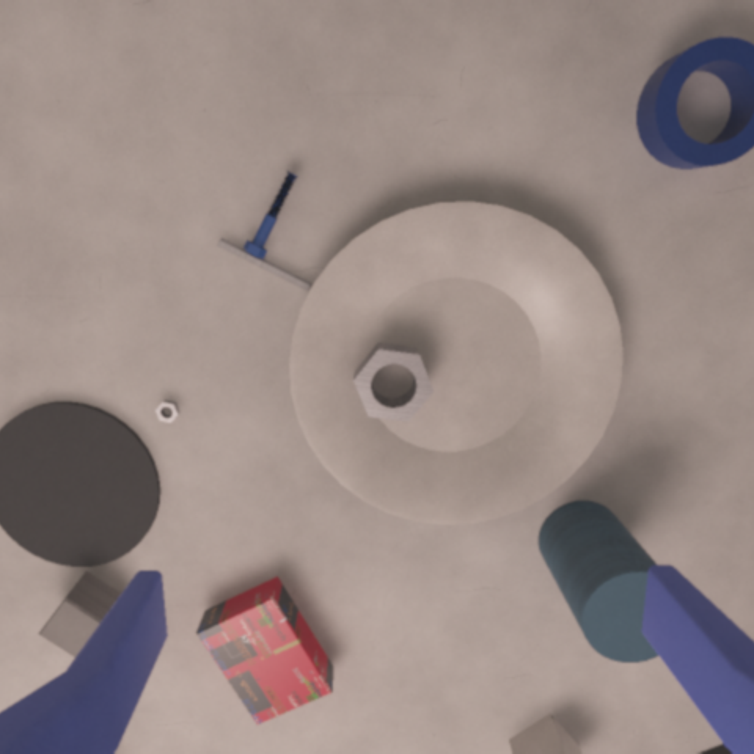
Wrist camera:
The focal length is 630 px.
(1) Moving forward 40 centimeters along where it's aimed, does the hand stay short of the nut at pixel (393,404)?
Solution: no
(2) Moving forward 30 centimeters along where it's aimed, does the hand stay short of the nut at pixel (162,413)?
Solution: no
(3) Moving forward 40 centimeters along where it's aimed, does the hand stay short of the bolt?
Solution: no
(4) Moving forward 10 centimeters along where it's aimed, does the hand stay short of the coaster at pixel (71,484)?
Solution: yes
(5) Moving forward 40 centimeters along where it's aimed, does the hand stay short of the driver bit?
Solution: no
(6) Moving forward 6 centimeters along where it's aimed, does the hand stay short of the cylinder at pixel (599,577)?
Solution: yes
